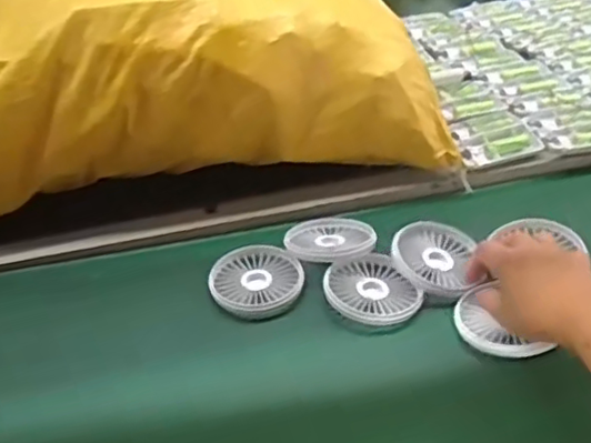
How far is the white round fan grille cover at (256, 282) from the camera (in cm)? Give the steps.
Edges: (207, 280), (305, 280)
Actual size ≈ 9.3 cm
Size in pixels = 305 − 207 = 98 px
Focal length ≈ 650 px
Distance = focal length × actual size ÷ size in pixels = 650 × 9.3 ÷ 98 = 61.7 cm
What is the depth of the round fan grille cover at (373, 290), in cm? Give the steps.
Edges: (323, 292), (423, 292)
Actual size ≈ 9.1 cm
Size in pixels = 423 − 323 = 100 px
Distance = focal length × actual size ÷ size in pixels = 650 × 9.1 ÷ 100 = 59.1 cm
